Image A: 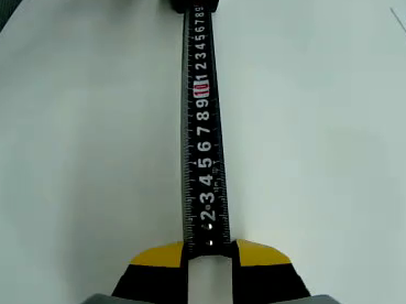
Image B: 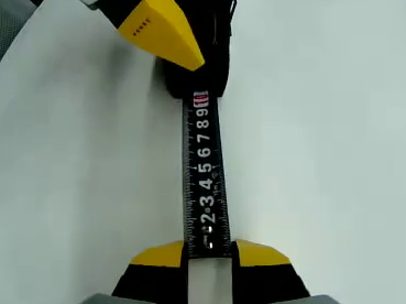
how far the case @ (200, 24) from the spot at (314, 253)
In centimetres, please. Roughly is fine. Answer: 15 centimetres
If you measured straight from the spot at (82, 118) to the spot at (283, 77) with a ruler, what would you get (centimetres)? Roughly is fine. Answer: 16 centimetres
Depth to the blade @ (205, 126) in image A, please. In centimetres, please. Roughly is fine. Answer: 13 centimetres
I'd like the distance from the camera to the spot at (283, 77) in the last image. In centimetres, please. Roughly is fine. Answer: 17 centimetres
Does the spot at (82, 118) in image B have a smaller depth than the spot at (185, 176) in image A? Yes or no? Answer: no
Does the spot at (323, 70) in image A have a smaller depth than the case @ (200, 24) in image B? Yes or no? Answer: no
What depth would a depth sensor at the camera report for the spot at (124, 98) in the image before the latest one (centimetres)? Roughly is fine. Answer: 16 centimetres
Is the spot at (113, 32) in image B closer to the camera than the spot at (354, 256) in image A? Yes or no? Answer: no
